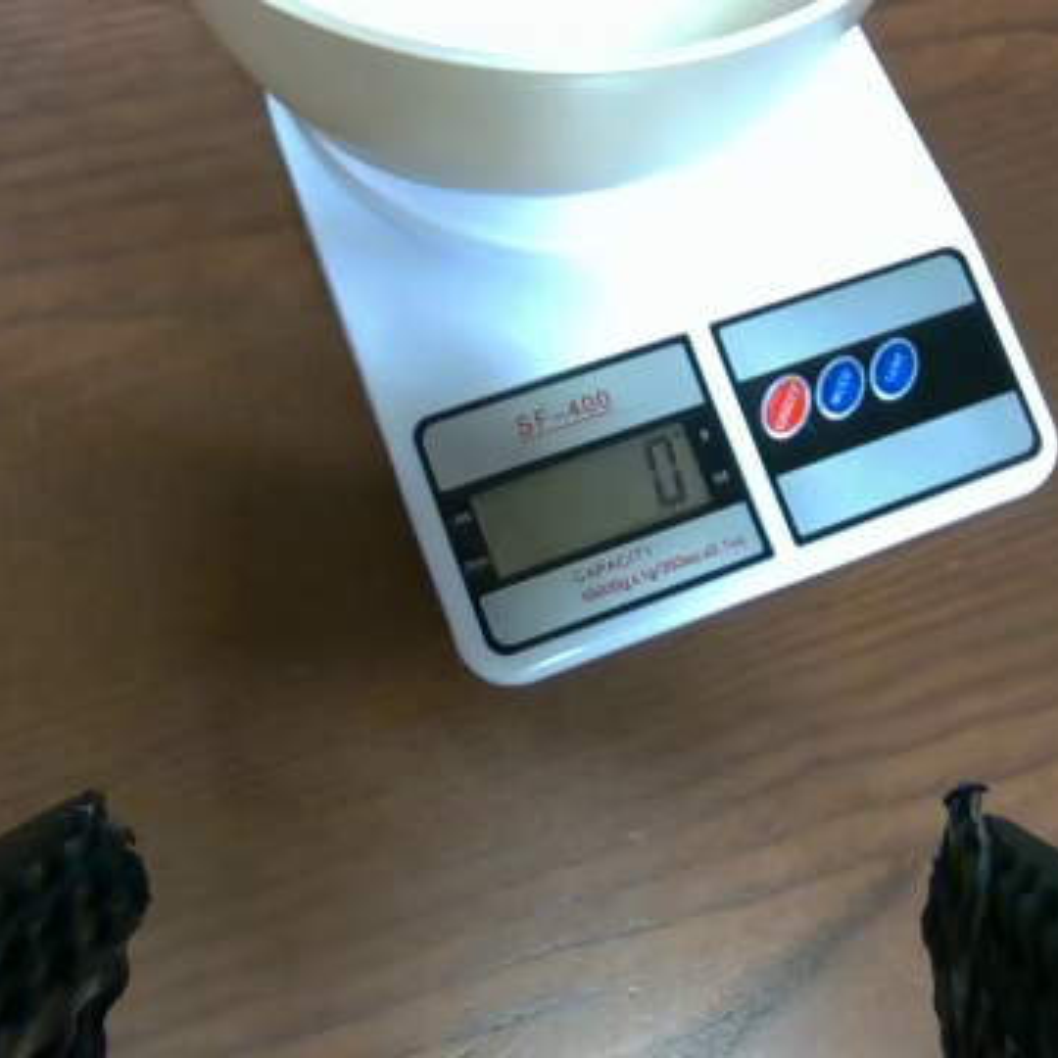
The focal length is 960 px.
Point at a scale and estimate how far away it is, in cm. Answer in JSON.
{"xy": [700, 386], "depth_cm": 22.1}
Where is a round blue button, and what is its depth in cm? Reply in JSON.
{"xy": [897, 357], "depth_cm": 22.6}
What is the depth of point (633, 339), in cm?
22.1
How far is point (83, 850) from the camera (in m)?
0.09
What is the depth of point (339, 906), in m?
0.21
